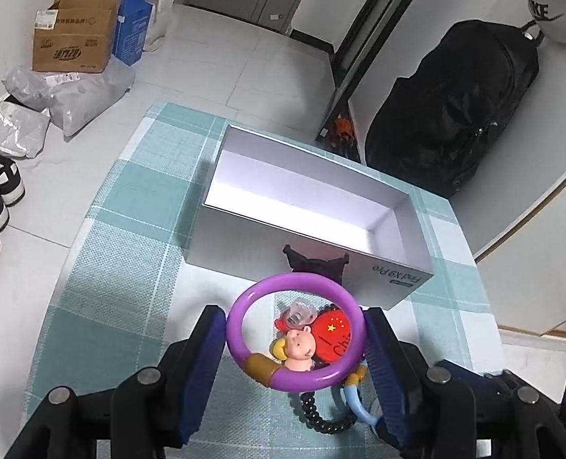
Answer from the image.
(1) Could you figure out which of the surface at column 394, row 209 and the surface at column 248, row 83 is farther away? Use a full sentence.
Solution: From the camera's viewpoint, the farther of the surface at column 394, row 209 and the surface at column 248, row 83 is the surface at column 248, row 83.
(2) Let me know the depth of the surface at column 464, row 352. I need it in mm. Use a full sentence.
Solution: From the viewpoint of this photo, the surface at column 464, row 352 is 270 millimetres away.
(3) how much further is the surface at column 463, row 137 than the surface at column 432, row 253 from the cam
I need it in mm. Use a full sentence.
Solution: In this image, the surface at column 463, row 137 is behind the surface at column 432, row 253 by roughly 142 millimetres.
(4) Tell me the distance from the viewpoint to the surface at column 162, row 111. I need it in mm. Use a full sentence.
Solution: The depth of the surface at column 162, row 111 is 319 millimetres.
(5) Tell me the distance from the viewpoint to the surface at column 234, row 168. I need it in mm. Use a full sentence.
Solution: The surface at column 234, row 168 has a depth from the camera of 275 millimetres.
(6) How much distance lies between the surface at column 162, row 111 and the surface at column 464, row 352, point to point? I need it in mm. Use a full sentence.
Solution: Measured point to point, the surface at column 162, row 111 and the surface at column 464, row 352 are 415 millimetres apart.
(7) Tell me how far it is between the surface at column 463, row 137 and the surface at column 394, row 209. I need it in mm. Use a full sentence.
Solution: The vector from the surface at column 463, row 137 to the surface at column 394, row 209 has a length of 323 millimetres.
